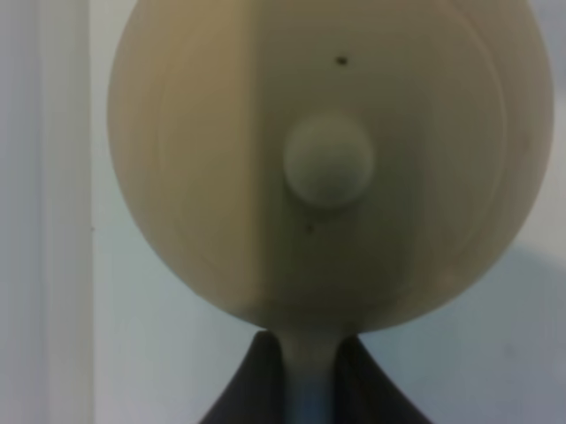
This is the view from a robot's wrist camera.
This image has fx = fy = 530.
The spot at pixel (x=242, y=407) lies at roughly 9 cm from the camera.
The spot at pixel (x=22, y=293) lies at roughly 35 cm from the camera.
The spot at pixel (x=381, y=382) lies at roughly 10 cm from the camera.
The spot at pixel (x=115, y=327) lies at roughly 31 cm from the camera.
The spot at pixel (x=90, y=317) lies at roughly 33 cm from the camera.
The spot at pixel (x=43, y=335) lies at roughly 35 cm from the camera.
